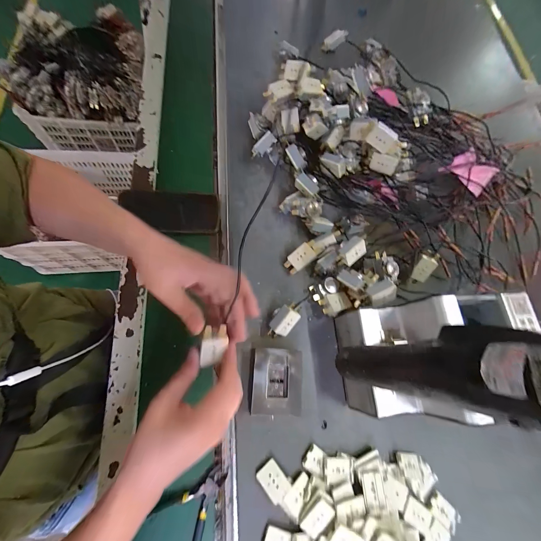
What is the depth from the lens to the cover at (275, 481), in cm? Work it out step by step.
Edges: (260, 467), (285, 496)
Actual span across the view ≈ 4.7 cm
Span in pixels = √((285 - 260)² + (496 - 467)²) = 38 px
Focal length ≈ 250 px
Depth = focal length · actual span / span in pixels = 250 · 4.7 / 38 = 30.9 cm
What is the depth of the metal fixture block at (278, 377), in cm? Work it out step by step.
Edges: (274, 347), (274, 415)
Actual span across the view ≈ 9.2 cm
Span in pixels = 415 - 347 = 68 px
Depth = focal length · actual span / span in pixels = 250 · 9.2 / 68 = 33.8 cm
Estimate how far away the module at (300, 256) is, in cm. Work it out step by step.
Edges: (287, 268), (312, 247)
Actual span across the view ≈ 5.2 cm
Span in pixels = √((312 - 287)² + (268 - 247)²) = 33 px
Depth = focal length · actual span / span in pixels = 250 · 5.2 / 33 = 39.4 cm
